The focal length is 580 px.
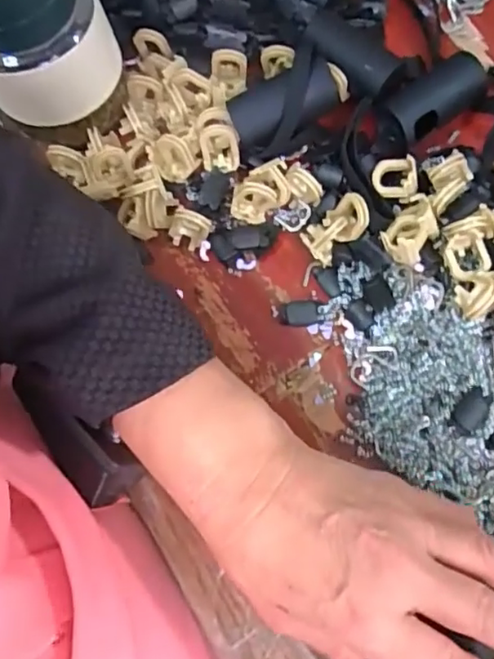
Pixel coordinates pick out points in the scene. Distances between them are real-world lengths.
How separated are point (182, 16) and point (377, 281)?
204 mm

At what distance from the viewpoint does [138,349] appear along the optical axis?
0.217m

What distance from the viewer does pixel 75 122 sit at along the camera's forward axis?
0.341 meters

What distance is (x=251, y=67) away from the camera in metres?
0.370

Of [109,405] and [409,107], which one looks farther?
[409,107]

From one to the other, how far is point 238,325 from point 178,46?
179 millimetres

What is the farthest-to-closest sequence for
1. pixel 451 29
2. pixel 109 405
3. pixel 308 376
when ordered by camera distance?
pixel 451 29 > pixel 308 376 > pixel 109 405

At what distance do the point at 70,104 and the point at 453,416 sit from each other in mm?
262

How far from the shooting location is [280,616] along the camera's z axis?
0.213 metres

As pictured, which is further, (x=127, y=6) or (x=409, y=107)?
(x=127, y=6)

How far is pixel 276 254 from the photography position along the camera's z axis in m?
0.332

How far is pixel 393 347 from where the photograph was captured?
300mm

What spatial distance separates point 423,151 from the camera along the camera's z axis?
13.05 inches

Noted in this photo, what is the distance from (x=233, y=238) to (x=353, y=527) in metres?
0.183

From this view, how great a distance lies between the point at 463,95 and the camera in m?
0.329

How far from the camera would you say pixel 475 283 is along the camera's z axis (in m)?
0.292

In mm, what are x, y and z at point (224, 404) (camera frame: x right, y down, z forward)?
(-8, 29, 225)

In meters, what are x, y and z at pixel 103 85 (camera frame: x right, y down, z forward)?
(-0.078, -0.135, 0.333)

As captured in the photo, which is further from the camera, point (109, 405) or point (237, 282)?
point (237, 282)

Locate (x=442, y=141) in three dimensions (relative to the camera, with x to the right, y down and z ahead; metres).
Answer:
(0.117, -0.111, 0.337)

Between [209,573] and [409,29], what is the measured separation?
0.348m

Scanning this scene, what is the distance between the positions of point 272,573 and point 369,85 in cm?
26.6

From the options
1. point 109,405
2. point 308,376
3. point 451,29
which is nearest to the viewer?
point 109,405
